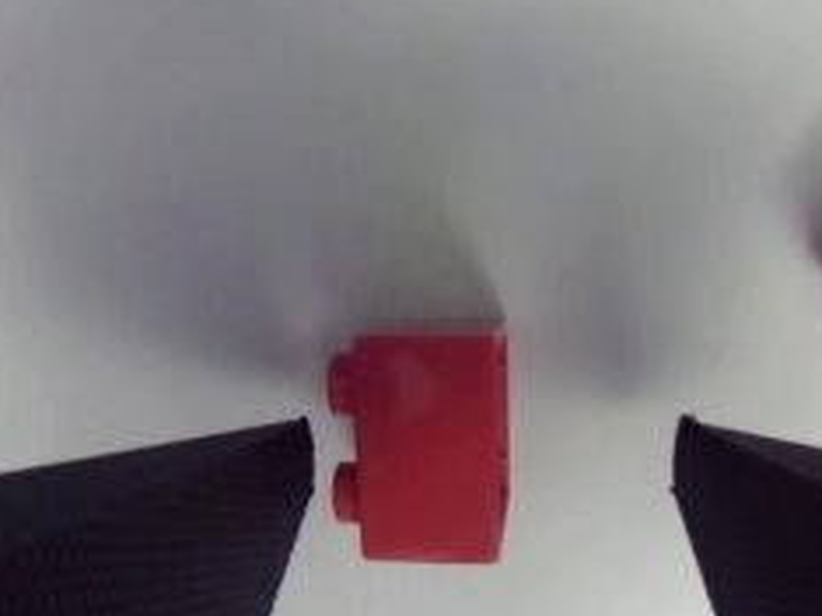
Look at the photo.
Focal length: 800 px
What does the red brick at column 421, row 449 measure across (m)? 0.021m.
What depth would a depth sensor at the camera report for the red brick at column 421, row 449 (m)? 0.102m.
